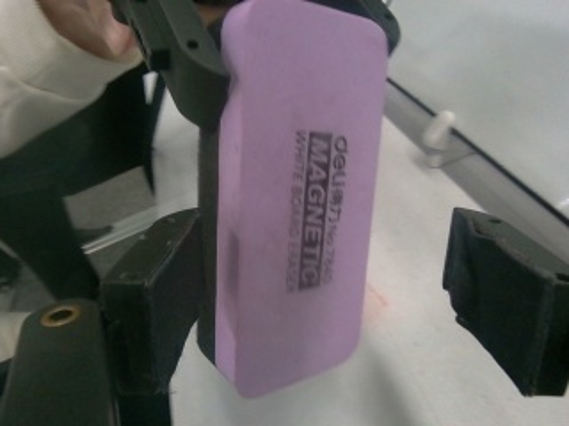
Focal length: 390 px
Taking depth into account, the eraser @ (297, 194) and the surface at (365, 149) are 1 inch apart.
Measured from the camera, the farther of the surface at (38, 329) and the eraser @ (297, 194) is the eraser @ (297, 194).
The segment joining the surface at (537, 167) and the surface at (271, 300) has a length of 6 inches.
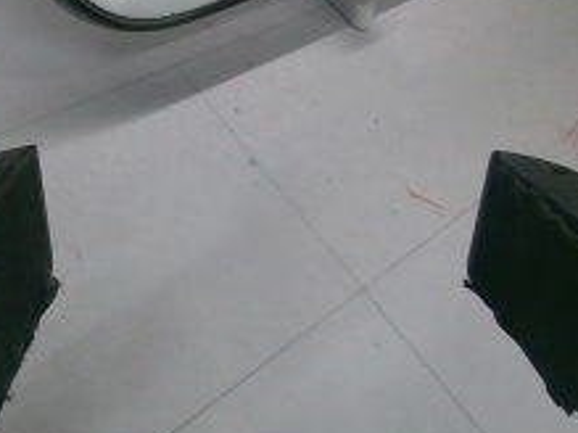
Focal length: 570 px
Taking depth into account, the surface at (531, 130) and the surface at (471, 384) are 4 inches apart.
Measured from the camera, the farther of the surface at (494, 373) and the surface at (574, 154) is the surface at (574, 154).
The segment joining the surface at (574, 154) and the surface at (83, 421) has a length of 8 inches.
